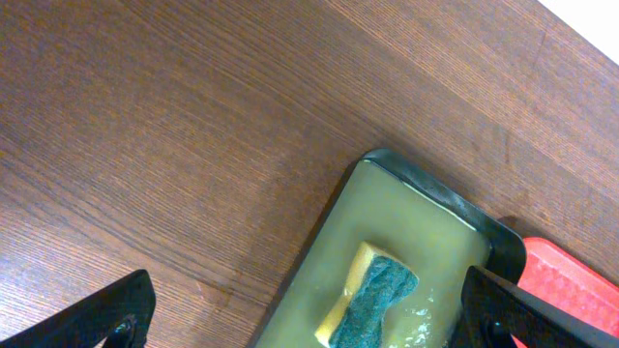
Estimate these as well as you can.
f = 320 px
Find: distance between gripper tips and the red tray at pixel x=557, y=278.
37.4 cm

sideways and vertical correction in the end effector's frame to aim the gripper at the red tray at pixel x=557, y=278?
right by 27.1 cm, down by 18.0 cm

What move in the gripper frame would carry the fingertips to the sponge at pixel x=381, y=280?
right by 6.2 cm, down by 12.9 cm, forward by 13.2 cm

